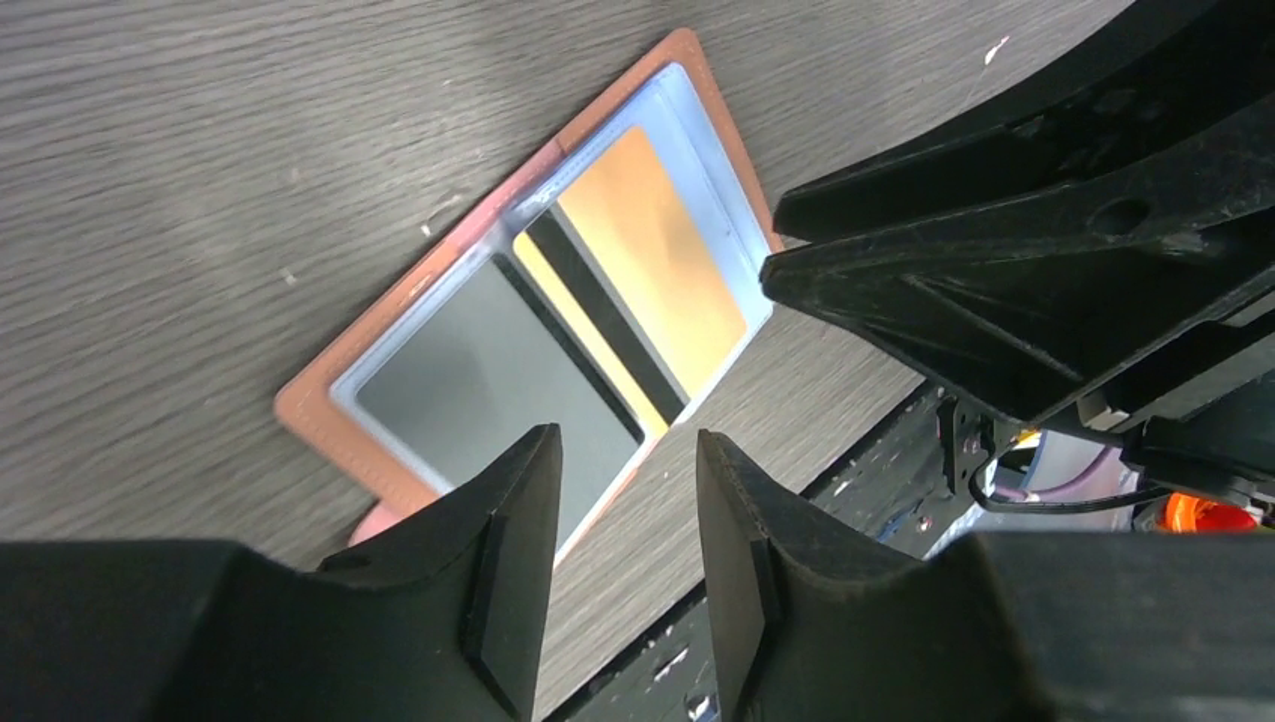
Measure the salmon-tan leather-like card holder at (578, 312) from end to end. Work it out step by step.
Real size ≈ 16.2 cm
Opposite edges: (386, 506), (750, 164)
Size in the image = √((750 - 386)² + (506 - 164)²) = 499 px
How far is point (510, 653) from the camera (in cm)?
9.0
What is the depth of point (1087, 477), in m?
0.51
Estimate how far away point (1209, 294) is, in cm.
12.8
